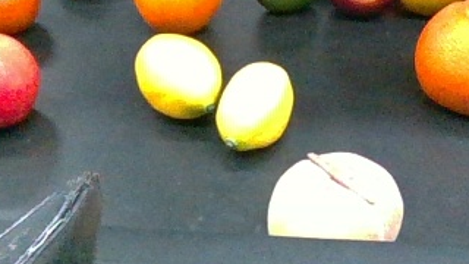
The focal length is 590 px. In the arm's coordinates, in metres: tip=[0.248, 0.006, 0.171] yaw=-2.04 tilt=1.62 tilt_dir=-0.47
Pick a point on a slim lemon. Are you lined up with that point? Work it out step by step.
Slim lemon: pixel (255, 106)
Going straight down, the gripper lands: below the image
Offset right in the image: about -0.038 m
Offset up in the image: about 0.309 m
Image right, in the arm's axes = (cos(yaw), sin(yaw)) = (cos(-2.04), sin(-2.04)) = (-0.452, -0.892)
Image up, in the arm's axes = (-sin(yaw), cos(yaw)) = (0.892, -0.452)
Move = offset right * image right + offset up * image up = -0.038 * (-0.452, -0.892) + 0.309 * (0.892, -0.452) = (0.293, -0.106) m
New position = tip + move = (0.248, 0.006) + (0.293, -0.106) = (0.541, -0.100) m
Distance to move = sqrt(0.293^2 + (-0.106)^2) = 0.312 m
Lined up (within 0.02 m)? 0.312 >= 0.02, so no
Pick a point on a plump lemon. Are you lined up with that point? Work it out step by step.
Plump lemon: pixel (178, 77)
Going straight down, the gripper lands: below the image
Offset right in the image: about -0.103 m
Offset up in the image: about 0.344 m
Image right, in the arm's axes = (cos(yaw), sin(yaw)) = (cos(-2.04), sin(-2.04)) = (-0.452, -0.892)
Image up, in the arm's axes = (-sin(yaw), cos(yaw)) = (0.892, -0.452)
Move = offset right * image right + offset up * image up = -0.103 * (-0.452, -0.892) + 0.344 * (0.892, -0.452) = (0.353, -0.064) m
New position = tip + move = (0.248, 0.006) + (0.353, -0.064) = (0.601, -0.058) m
Distance to move = sqrt(0.353^2 + (-0.064)^2) = 0.359 m
Lined up (within 0.02 m)? 0.359 >= 0.02, so no
